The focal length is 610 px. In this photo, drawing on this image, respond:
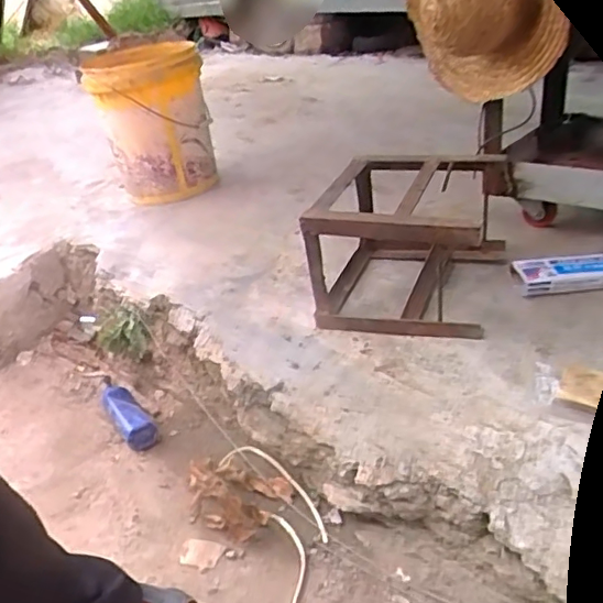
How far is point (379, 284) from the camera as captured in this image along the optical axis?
1197 millimetres

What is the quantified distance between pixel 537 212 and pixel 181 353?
2.677 ft

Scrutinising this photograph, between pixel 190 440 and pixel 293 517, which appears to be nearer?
pixel 293 517

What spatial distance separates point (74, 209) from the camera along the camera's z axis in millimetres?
1833

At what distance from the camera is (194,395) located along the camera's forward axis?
4.108 feet

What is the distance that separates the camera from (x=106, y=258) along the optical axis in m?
1.51

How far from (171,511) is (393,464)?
40.6 cm

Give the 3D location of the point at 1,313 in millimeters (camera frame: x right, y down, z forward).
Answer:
(-730, 28, 1494)

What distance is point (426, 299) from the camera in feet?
3.77

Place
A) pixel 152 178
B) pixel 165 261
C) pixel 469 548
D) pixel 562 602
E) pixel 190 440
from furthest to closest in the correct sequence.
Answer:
1. pixel 152 178
2. pixel 165 261
3. pixel 190 440
4. pixel 469 548
5. pixel 562 602

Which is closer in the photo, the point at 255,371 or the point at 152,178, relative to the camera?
the point at 255,371

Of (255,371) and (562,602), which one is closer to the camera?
(562,602)

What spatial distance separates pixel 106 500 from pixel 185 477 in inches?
5.54

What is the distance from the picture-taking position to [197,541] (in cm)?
98.0

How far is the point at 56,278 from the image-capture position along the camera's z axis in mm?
1610

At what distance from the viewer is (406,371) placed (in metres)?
0.99

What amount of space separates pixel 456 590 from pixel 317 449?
0.905 feet

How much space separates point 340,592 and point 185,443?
18.03 inches

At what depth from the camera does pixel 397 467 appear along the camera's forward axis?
88.2cm

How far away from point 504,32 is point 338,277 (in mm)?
545

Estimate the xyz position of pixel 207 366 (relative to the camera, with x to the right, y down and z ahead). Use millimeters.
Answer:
(-187, 130, 1219)

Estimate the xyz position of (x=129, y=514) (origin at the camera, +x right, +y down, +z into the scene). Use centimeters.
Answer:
(-29.3, 36.3, 104.6)

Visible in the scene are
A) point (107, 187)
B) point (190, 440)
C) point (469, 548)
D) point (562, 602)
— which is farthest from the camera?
point (107, 187)
